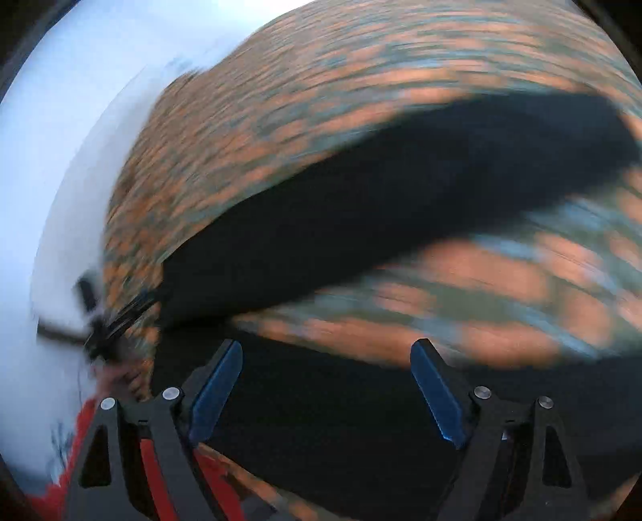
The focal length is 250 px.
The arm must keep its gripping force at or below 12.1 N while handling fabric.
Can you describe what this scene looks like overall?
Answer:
A black garment that looks like a pair of pants lies across a patterned cloth in orange, green and blue. Two dark gripper jaws with blue pads reach in from the bottom, and something red shows at the lower left. The view is curved and somewhat blurred.
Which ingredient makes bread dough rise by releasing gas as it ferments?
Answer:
Yeast
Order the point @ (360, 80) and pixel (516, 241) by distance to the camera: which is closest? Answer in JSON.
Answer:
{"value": "pixel (516, 241)"}
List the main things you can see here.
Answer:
Black pants, patterned cloth, gripper jaws, a dark tool-like object, something red
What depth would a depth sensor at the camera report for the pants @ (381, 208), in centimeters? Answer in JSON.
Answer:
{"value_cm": 21.5}
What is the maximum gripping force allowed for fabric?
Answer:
12.1 N
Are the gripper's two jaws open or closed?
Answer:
The two jaws are open, with a gap between them.
